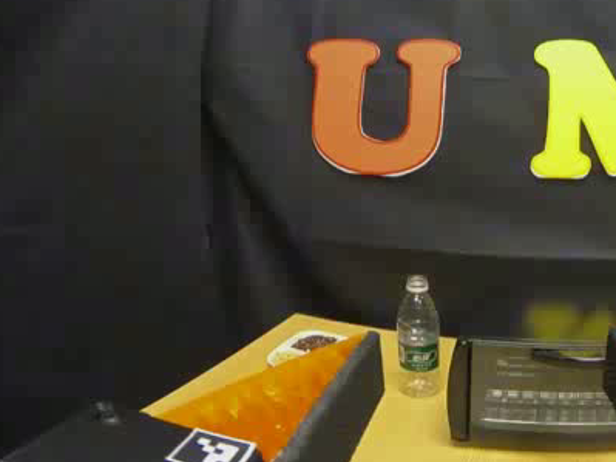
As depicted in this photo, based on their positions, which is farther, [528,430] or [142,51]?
[142,51]

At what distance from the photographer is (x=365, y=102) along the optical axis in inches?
36.33

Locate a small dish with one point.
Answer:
(304, 346)

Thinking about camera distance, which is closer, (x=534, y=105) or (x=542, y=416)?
(x=542, y=416)

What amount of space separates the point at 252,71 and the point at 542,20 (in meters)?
0.607

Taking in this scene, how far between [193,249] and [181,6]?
569 millimetres

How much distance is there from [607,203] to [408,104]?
0.431 meters

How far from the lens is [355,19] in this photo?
2.948 ft

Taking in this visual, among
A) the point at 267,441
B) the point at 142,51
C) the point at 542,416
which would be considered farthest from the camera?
the point at 142,51

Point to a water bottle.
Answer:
(417, 334)

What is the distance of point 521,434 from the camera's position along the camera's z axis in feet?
1.659

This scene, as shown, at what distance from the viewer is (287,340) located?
2.847 feet

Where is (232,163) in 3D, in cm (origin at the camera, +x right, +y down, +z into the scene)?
(-16.8, -15.7, 106.7)

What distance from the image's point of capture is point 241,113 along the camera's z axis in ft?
3.349

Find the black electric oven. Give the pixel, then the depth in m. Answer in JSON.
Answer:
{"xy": [533, 391], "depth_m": 0.482}

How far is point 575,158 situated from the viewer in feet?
2.525

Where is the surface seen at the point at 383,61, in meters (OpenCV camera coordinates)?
(0.135, -0.369, 0.892)

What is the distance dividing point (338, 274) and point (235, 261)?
0.252m

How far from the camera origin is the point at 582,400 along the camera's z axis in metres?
0.466

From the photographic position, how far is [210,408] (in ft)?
0.378
